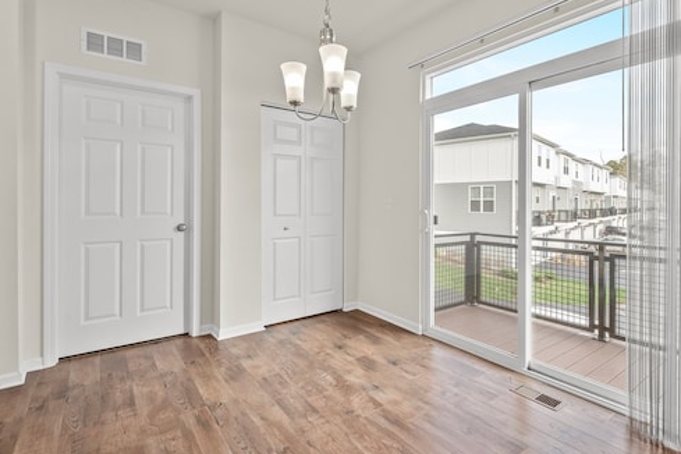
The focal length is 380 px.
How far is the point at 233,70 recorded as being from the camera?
11.5 ft

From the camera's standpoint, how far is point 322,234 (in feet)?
13.7

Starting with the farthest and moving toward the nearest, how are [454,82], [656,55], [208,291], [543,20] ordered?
1. [208,291]
2. [454,82]
3. [543,20]
4. [656,55]

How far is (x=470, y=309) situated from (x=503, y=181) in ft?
3.71

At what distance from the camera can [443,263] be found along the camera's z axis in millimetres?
3375

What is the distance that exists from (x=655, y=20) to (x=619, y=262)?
1.35m

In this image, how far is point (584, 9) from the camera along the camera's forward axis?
2.15 meters

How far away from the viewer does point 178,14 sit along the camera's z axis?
11.2ft

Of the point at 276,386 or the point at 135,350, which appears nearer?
the point at 276,386

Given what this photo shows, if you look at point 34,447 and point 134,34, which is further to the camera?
point 134,34

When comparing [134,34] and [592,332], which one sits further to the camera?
[134,34]

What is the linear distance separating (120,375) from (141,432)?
850mm

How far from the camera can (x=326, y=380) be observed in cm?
267

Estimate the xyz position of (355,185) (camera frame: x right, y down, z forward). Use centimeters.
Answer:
(20, -48, 432)

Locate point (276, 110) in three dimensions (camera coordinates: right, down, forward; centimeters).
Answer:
(-62, -117, 380)

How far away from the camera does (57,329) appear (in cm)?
311

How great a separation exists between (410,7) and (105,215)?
3075 millimetres

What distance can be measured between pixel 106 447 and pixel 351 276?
2.72m

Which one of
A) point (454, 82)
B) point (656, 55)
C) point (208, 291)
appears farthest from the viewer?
point (208, 291)

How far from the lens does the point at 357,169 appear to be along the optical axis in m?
4.31

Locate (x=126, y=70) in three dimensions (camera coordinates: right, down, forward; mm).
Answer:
(-1736, -1291, 3214)

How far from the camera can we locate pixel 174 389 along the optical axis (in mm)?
2628

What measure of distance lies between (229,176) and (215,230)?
520 millimetres
